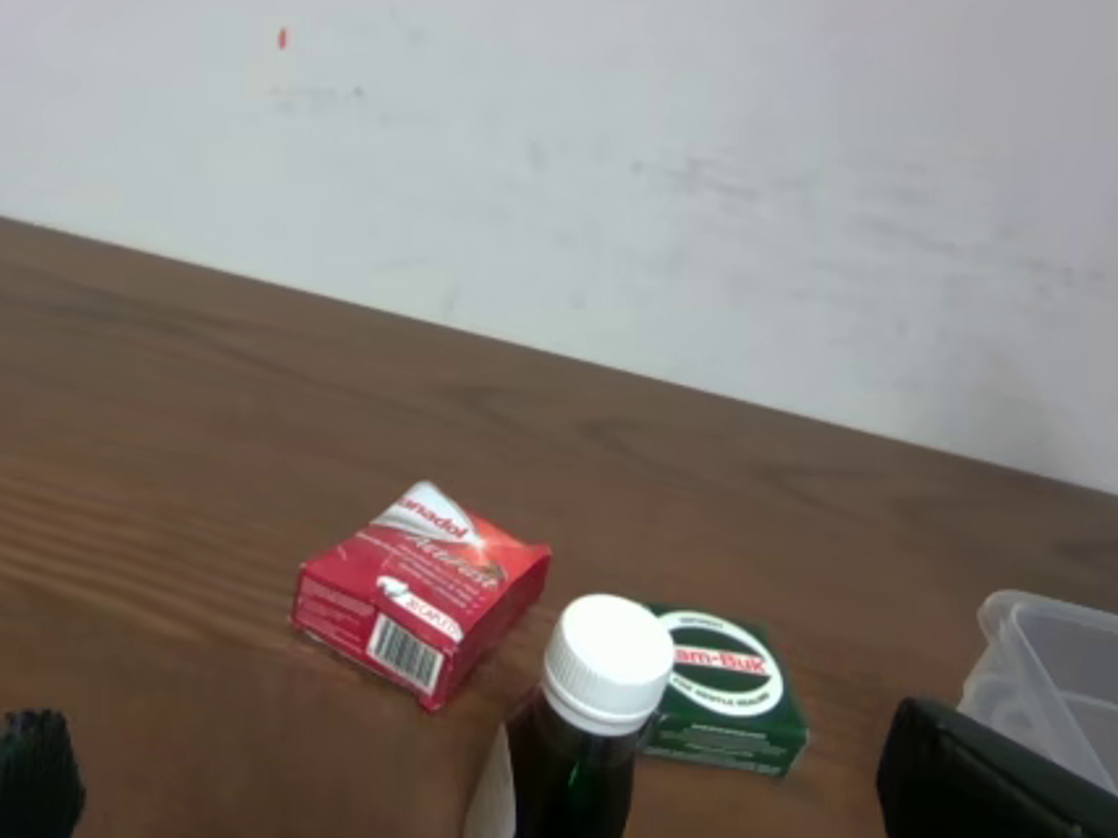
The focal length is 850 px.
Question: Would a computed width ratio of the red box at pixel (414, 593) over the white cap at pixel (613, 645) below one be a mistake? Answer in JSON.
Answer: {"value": "yes"}

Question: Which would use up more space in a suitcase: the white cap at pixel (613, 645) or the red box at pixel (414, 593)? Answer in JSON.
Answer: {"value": "the red box"}

